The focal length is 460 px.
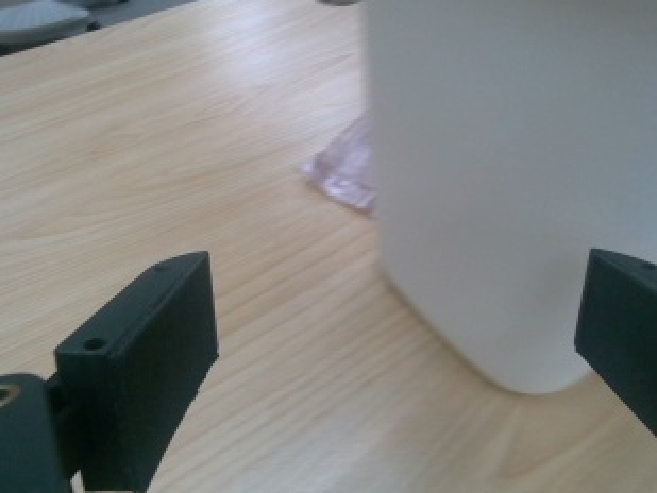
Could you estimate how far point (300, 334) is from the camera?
202 mm

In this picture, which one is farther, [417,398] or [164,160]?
[164,160]

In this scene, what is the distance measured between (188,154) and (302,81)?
107 mm

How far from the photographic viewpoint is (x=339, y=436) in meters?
0.172

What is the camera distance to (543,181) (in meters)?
0.117

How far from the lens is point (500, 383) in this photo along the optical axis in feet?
0.577

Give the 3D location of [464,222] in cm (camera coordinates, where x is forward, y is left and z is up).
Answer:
(14.9, -4.5, 0.8)

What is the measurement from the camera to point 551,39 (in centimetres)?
7.9

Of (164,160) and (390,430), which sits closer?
(390,430)

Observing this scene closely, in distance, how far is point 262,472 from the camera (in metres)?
0.166

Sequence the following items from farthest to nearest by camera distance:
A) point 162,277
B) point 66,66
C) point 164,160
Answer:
point 66,66 → point 164,160 → point 162,277

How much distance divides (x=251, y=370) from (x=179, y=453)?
0.040 m

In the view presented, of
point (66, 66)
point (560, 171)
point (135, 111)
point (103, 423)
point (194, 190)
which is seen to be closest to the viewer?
point (103, 423)

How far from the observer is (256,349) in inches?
7.82

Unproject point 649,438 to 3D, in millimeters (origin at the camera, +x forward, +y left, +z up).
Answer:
(161, -117, -70)

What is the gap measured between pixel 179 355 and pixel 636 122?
104 millimetres

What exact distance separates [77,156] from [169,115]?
0.211 feet

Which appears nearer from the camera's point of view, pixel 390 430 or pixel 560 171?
pixel 560 171

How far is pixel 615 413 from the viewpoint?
6.59 inches

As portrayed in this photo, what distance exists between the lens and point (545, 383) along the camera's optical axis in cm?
16.8

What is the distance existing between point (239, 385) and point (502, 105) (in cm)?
14.3

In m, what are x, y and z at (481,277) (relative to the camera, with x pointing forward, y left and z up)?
(0.155, -0.052, -0.011)

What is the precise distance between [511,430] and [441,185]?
0.311 ft
